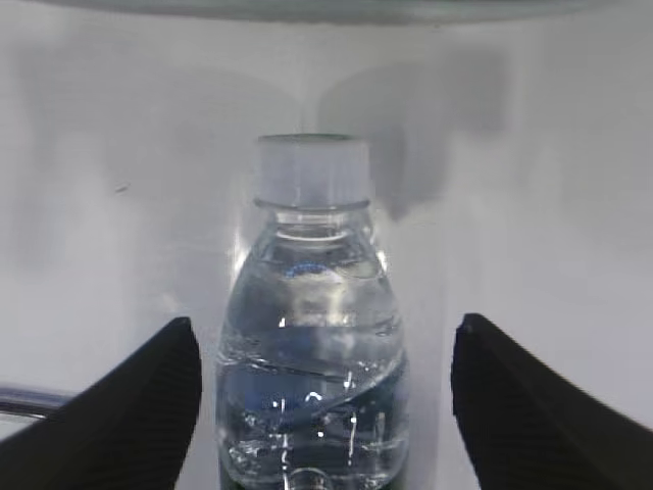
Counting only the direction the gripper points, the bottle at pixel (311, 346) is ahead of the jaw tips by 0.4 in.
Seen from the wrist camera, the bottle at pixel (311, 346) sits off the gripper axis vertically, at 0.5 in down.
